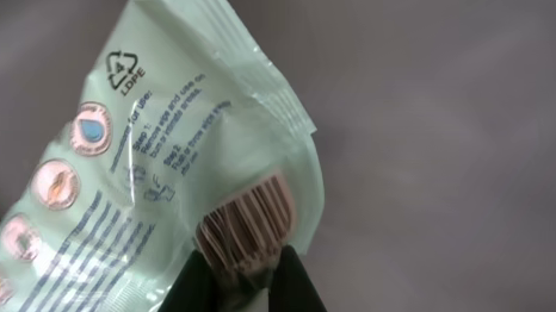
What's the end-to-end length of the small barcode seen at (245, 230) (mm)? About 23 mm
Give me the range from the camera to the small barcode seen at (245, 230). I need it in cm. About 8.9 cm
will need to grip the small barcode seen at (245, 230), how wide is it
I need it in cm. About 1.6 cm
